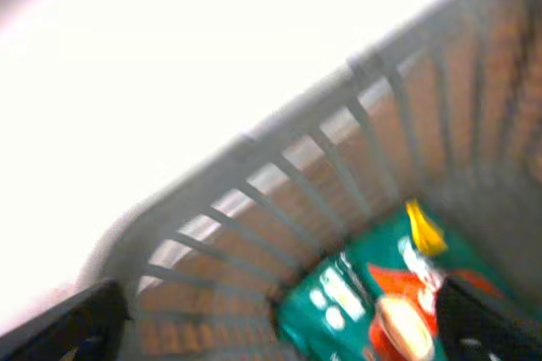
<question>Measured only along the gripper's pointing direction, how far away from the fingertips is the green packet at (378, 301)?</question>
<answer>17.6cm</answer>
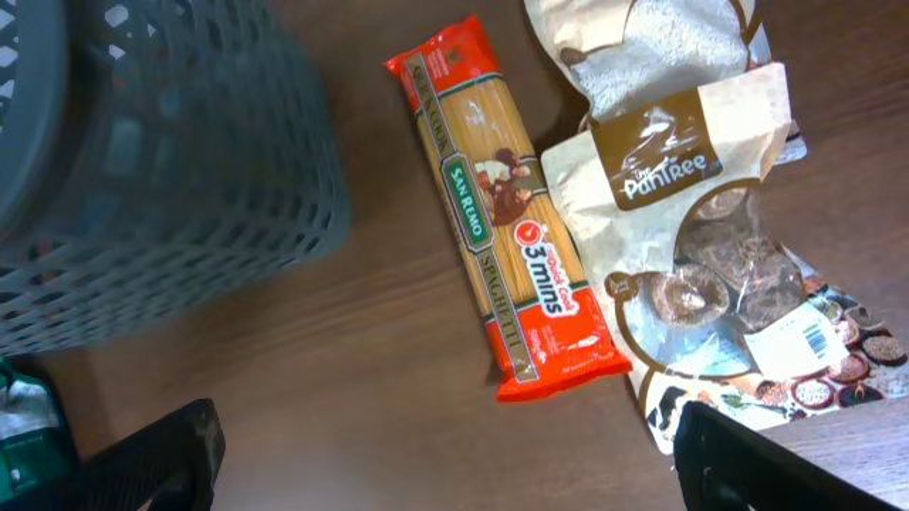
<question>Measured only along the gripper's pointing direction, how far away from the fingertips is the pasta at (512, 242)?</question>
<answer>24.5cm</answer>
